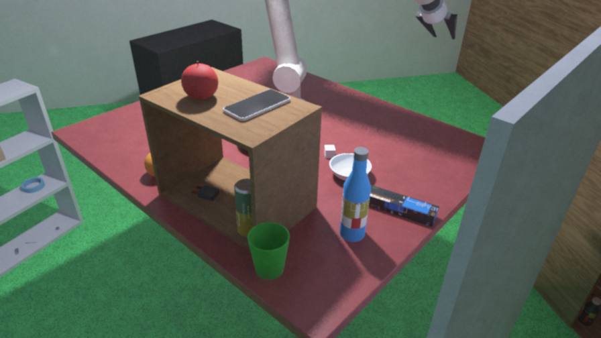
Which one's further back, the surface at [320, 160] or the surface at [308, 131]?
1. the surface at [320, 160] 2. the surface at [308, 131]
1.
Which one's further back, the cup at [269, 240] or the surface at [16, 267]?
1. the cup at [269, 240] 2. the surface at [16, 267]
2.
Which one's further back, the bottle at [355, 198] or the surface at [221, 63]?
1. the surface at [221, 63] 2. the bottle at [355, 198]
1.
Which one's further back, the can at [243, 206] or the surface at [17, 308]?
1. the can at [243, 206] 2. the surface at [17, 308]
2.
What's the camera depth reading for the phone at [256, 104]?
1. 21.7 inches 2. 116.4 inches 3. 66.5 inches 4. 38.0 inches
4.
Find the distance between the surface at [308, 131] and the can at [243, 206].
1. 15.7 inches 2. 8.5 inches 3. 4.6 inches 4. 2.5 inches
2.
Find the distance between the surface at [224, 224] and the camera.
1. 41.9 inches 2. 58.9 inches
1.
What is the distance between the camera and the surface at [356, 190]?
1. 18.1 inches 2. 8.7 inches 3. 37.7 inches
3.
